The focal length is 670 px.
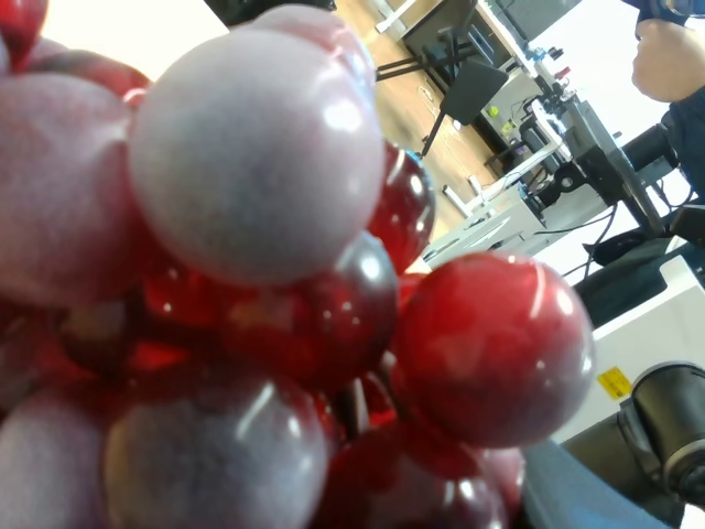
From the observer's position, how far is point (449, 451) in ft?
0.270

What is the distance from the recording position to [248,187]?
67mm

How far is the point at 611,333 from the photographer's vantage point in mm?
759

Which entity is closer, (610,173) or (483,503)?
(483,503)

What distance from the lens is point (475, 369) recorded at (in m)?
0.078

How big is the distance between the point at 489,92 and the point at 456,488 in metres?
3.095

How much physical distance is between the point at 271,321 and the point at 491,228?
993 millimetres

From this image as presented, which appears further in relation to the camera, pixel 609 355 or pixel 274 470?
pixel 609 355

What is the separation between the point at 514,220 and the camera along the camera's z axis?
102.9 centimetres

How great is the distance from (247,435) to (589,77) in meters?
3.693

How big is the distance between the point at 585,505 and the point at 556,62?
3718mm

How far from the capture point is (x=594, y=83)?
134.68 inches

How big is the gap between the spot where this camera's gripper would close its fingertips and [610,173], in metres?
0.916

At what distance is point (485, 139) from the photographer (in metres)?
4.093

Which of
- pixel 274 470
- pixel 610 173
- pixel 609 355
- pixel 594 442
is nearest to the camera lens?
pixel 274 470

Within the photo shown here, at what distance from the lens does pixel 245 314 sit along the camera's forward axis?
8.1 cm

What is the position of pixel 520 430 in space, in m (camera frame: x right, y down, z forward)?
(0.019, 0.019, 0.080)

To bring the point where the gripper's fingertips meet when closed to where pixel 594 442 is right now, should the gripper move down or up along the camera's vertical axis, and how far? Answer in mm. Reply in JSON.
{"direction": "down", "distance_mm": 98}

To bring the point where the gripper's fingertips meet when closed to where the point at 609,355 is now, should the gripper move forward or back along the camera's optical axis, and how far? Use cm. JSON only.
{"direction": "forward", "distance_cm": 64.1}

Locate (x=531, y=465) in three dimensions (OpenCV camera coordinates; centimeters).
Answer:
(2.2, 2.5, 8.5)

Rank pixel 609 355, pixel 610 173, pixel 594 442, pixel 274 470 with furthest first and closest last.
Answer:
pixel 610 173
pixel 609 355
pixel 594 442
pixel 274 470

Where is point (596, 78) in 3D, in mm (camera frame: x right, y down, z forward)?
(1210, -942, 3412)

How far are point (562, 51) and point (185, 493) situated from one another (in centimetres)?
372.1

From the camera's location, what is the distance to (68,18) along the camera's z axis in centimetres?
47.7

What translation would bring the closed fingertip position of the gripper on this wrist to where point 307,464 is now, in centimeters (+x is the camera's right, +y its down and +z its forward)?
(-0.9, -0.6, -4.6)
